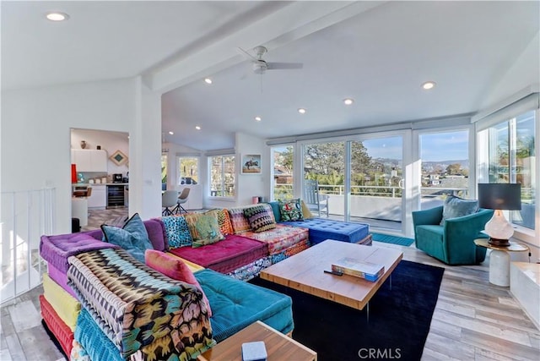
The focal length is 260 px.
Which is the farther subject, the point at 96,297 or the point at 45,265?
the point at 45,265

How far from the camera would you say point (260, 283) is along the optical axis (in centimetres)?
301

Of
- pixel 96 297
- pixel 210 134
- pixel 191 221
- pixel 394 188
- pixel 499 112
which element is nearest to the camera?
pixel 96 297

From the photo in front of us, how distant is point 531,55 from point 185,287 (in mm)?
3959

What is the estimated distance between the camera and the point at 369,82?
3.80 meters

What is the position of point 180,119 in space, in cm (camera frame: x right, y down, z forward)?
(-223, -152, 659)

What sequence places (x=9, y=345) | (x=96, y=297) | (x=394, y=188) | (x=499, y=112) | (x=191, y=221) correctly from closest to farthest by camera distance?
(x=96, y=297) → (x=9, y=345) → (x=191, y=221) → (x=499, y=112) → (x=394, y=188)

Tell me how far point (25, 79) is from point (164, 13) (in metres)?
2.50

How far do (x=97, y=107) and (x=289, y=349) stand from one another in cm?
463

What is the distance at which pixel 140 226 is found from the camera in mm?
2479

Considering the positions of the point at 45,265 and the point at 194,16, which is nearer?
the point at 194,16

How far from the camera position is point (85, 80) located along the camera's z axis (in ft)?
13.2

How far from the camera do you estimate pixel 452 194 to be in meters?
4.84

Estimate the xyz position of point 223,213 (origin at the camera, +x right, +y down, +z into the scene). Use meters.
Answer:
(-0.64, 0.45, 3.62)

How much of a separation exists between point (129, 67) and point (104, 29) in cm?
131

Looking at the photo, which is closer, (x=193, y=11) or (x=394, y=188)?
(x=193, y=11)

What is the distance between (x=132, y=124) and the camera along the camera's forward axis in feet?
14.5

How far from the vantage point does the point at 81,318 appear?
155cm

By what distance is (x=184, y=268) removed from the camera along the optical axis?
55.6 inches

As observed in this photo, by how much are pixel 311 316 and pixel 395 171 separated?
4.06m

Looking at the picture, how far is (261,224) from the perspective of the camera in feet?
12.7

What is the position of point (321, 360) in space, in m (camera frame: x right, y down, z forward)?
(0.35, 1.22, 1.78)

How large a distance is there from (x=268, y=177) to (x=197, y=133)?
7.81ft
